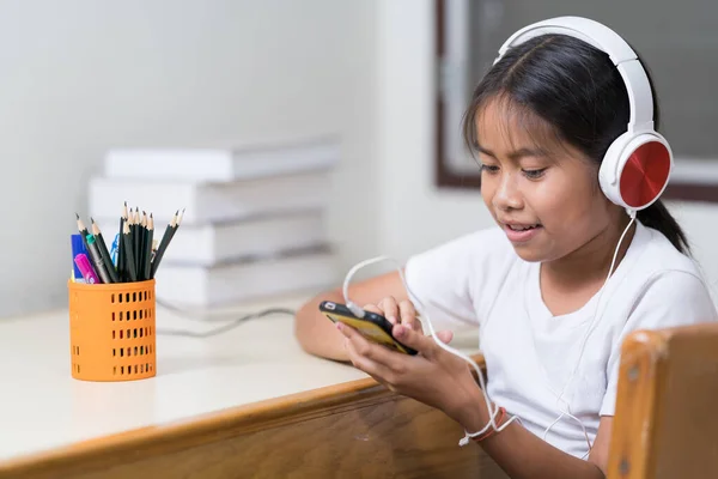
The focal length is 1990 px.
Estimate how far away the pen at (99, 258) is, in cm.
193.3
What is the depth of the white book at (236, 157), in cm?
234.9
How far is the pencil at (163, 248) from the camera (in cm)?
196.6
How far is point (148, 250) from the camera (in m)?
1.946
